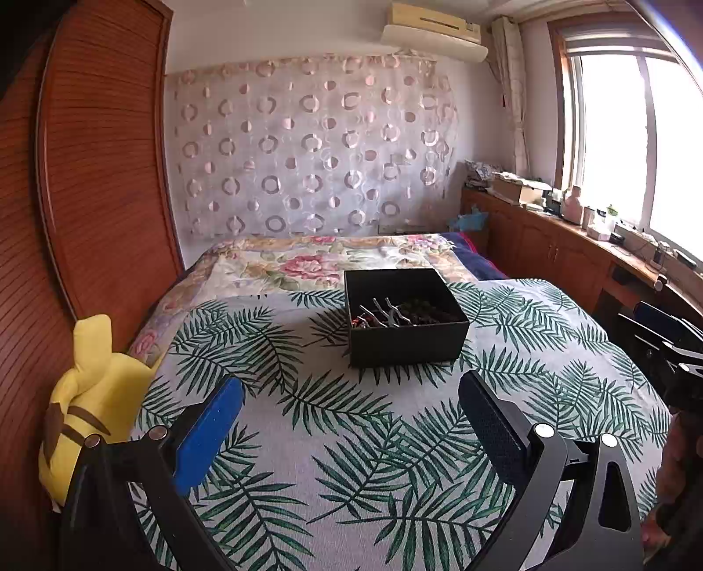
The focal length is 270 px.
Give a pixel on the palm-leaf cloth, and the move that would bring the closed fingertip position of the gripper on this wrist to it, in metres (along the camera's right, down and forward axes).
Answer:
(334, 444), offset (-0.014, 0.091, 0.079)

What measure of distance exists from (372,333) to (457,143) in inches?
89.18

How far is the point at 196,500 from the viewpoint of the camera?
0.148 m

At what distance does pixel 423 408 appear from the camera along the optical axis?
240mm

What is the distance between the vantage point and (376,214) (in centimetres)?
213.0

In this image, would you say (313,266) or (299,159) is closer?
(313,266)

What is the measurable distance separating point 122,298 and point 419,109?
2.231 meters

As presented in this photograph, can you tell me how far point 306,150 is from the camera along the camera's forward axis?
5.872 feet

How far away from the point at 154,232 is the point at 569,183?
8.398 ft

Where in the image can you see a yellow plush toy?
(90,406)

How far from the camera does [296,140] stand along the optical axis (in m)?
1.732

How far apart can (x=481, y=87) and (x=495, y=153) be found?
0.639m

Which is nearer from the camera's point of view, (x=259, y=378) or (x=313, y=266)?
(x=259, y=378)

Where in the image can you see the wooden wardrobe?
(97, 176)

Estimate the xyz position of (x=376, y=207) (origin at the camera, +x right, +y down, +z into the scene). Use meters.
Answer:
(0.209, -0.742, 2.099)

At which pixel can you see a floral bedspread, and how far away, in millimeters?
(325, 259), 1261 millimeters

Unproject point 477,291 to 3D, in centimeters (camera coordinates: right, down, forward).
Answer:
(21.5, -1.2, 42.3)

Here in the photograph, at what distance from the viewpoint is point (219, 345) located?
1.037 ft

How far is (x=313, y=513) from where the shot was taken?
0.154 metres

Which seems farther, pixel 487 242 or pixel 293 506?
pixel 487 242

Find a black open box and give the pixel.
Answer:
[407, 323]

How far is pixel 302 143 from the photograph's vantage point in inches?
69.14
